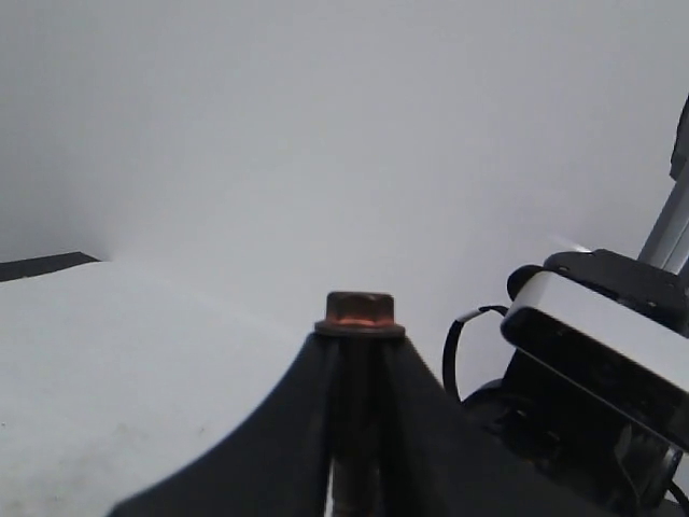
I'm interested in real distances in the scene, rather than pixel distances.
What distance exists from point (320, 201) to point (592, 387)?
23.20 inches

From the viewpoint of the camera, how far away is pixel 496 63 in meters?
0.652

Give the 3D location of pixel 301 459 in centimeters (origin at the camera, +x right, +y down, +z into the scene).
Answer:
(-0.6, 3.0, 7.1)

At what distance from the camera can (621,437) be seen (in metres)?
0.199

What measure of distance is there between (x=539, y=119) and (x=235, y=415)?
0.488 meters

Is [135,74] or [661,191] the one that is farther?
[135,74]

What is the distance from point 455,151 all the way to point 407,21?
6.85 inches

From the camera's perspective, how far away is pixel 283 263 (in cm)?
77.8

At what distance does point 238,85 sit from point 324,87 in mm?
127

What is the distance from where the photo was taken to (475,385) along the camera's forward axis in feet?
2.316

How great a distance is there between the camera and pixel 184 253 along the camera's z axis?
818mm

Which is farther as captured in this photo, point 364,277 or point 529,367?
point 364,277

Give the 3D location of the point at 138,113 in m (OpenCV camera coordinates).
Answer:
(-0.309, -0.182, 0.798)

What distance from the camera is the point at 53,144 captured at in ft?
2.767

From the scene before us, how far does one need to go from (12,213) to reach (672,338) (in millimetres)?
965

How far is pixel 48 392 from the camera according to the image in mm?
492

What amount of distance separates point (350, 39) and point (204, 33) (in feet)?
0.698

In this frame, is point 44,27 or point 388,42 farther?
point 44,27

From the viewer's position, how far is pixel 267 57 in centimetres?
73.1

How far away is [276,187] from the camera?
0.763 m

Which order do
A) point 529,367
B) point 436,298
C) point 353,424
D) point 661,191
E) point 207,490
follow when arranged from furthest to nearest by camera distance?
point 436,298
point 661,191
point 529,367
point 353,424
point 207,490

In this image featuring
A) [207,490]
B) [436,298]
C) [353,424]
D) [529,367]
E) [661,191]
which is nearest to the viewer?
[207,490]

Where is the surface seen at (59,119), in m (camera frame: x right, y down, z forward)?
(-0.443, -0.181, 0.832)
